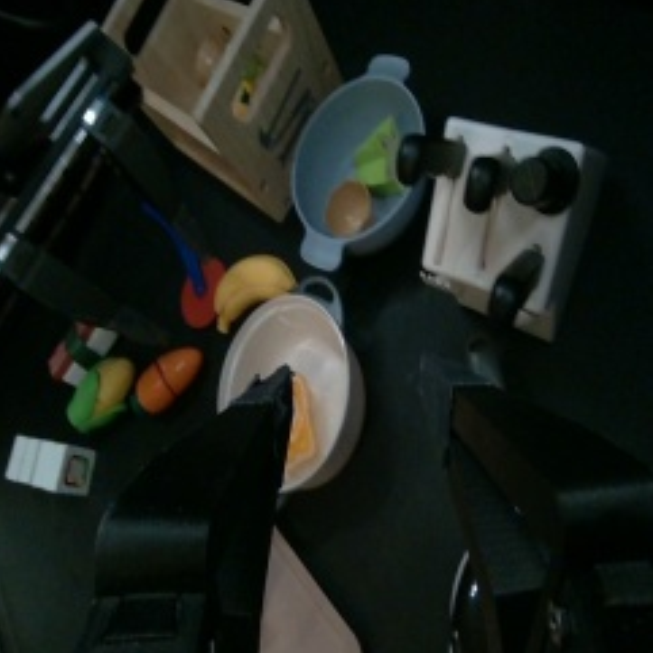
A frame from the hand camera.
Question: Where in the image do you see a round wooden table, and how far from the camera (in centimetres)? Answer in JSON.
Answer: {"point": null, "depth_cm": null}

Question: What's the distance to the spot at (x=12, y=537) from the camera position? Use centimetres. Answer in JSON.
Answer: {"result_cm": 50.3}

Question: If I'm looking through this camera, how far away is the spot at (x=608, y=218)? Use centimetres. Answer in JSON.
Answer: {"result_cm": 28.6}

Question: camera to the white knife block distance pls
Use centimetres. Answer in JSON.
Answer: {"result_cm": 22.4}

